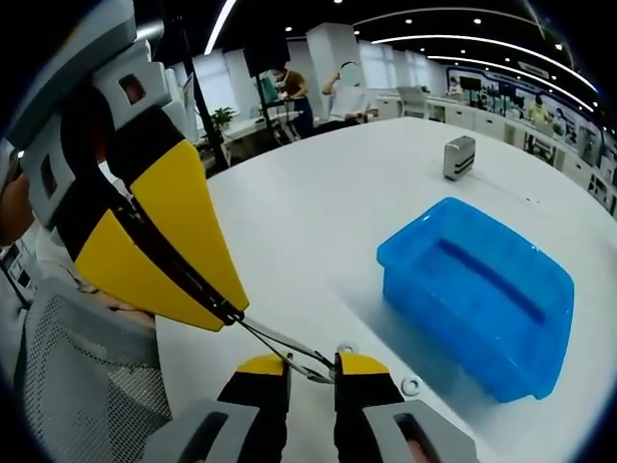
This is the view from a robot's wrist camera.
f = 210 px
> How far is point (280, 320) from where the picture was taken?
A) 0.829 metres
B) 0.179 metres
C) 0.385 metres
B
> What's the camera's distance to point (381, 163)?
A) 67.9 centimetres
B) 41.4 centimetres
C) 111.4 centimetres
B
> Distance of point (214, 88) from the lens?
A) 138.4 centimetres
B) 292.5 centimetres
B
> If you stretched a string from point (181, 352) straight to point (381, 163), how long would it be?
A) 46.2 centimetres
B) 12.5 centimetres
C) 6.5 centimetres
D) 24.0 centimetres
A
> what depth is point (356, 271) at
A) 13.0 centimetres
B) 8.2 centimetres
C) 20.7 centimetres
C
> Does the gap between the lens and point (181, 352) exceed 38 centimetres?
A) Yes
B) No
B
